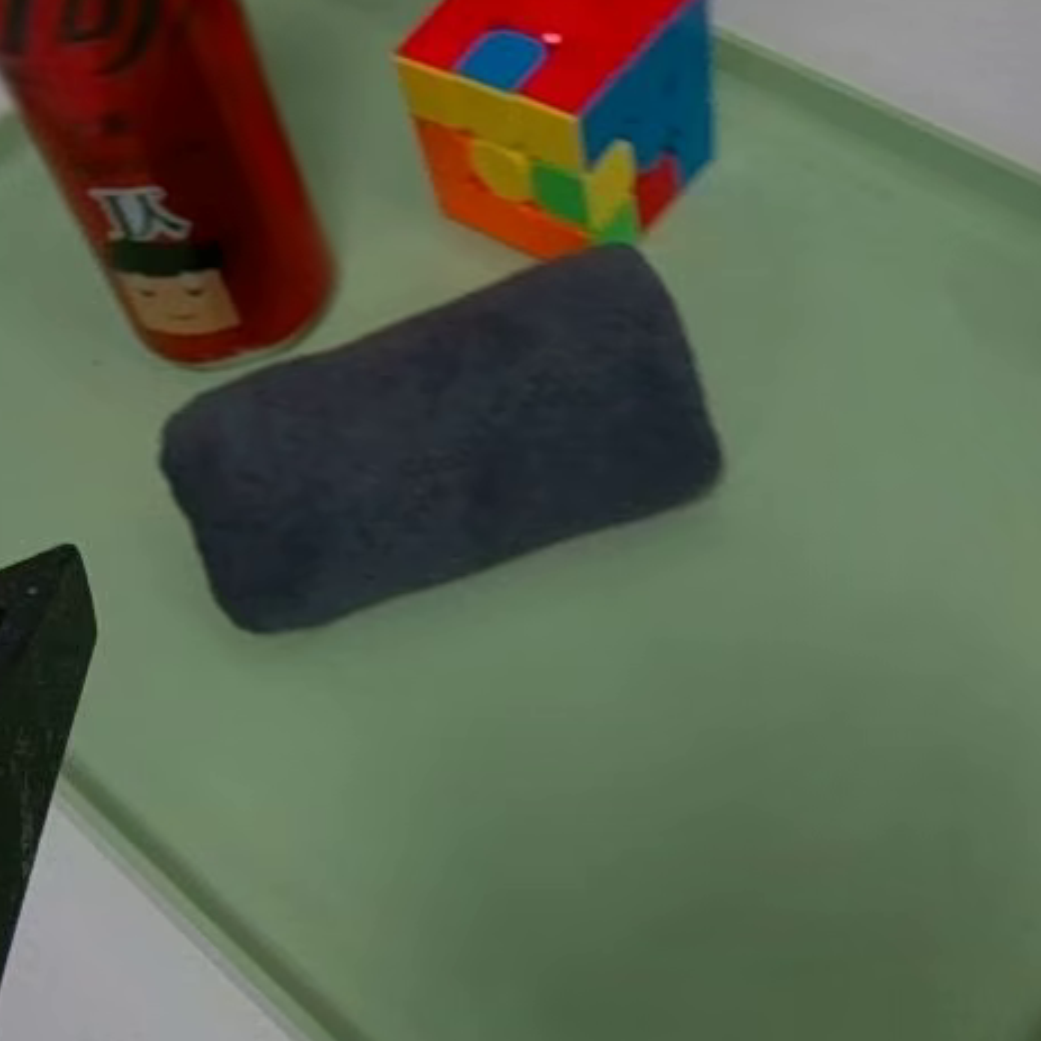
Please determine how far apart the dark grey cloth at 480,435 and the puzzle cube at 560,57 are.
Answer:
0.099 m
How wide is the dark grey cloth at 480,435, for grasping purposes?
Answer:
0.057 m
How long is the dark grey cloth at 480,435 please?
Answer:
0.112 m
